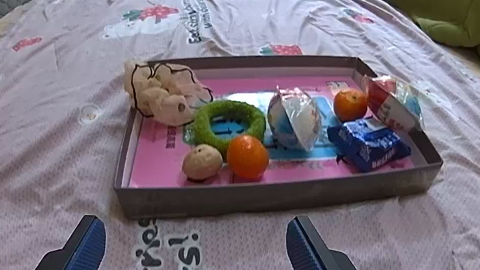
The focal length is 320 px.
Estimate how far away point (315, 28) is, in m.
0.55
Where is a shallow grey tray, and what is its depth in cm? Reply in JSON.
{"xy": [270, 196], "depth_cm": 24.2}
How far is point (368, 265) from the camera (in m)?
0.20
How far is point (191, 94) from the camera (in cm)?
35.0
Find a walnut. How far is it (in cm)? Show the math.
Position in the image: (201, 164)
Opposite edges: (182, 171), (220, 154)
Span in pixels = sqrt((220 - 182)**2 + (171 - 154)**2) = 42 px
True span ~ 3.6 cm
Distance = focal length * true span / span in pixels = 320 * 3.6 / 42 = 27.4 cm
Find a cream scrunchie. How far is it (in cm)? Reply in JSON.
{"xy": [163, 94], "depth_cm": 31.8}
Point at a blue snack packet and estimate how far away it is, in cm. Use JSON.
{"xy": [370, 144], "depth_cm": 26.1}
